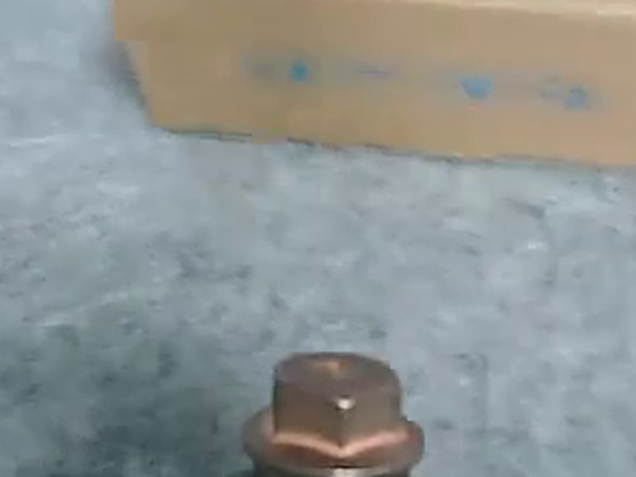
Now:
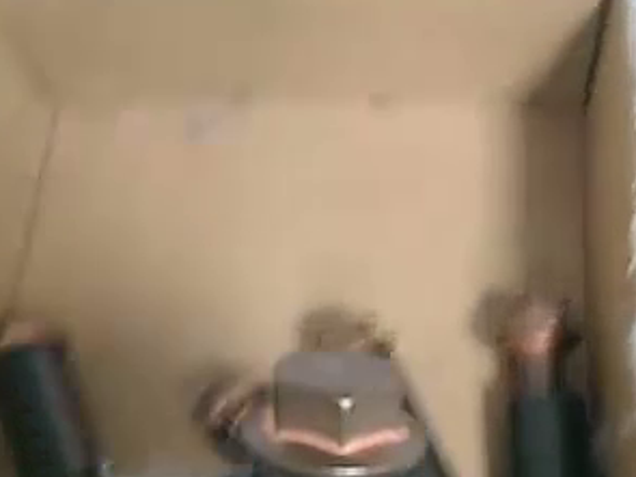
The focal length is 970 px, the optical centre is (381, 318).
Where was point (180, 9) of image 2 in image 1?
out of view
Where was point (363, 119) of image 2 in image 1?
out of view
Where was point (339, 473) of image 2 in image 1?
moved
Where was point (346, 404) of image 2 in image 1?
moved
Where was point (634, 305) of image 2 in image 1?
out of view
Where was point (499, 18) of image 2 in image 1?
out of view
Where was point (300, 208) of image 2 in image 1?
out of view
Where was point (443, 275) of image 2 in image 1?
out of view
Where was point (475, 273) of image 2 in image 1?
out of view
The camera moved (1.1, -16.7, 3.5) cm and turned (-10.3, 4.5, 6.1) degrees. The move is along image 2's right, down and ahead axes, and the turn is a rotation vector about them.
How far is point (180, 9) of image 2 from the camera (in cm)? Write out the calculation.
Same point in image 1: out of view, so can't triangulate
Depth ≈ 24.7 cm
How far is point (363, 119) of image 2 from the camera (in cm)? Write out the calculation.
Same point in image 1: out of view, so can't triangulate
Depth ≈ 27.5 cm
